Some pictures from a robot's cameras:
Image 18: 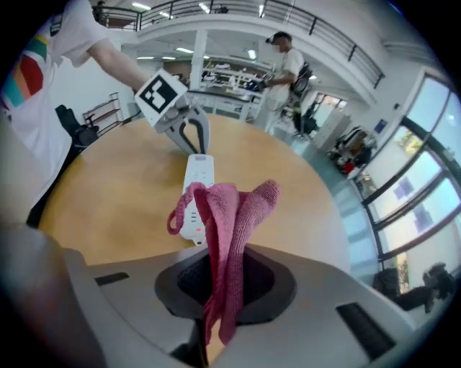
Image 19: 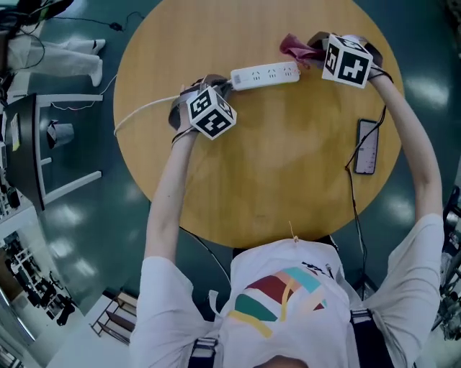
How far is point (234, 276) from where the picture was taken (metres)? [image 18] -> Approximately 0.094 meters
